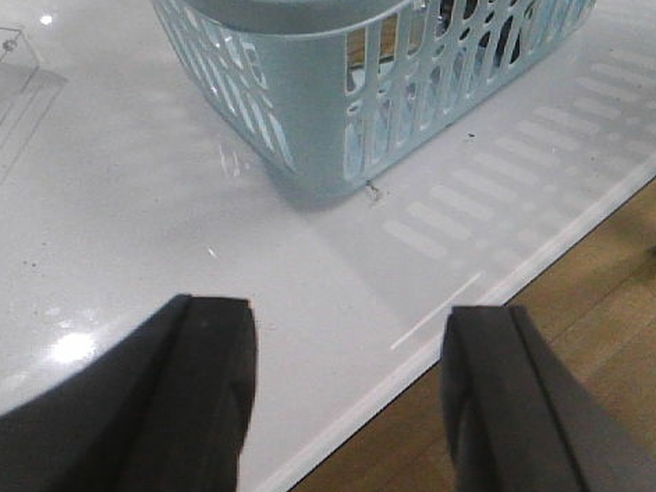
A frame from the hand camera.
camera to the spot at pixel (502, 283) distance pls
38.1 cm.
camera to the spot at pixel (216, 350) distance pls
10.1 cm.
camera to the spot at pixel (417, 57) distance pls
33.7 cm.
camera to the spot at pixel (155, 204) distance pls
42.5 cm.
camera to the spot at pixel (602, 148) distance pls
42.1 cm.
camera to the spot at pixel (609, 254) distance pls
127.0 cm.
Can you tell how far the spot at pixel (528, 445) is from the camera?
8.1 cm.
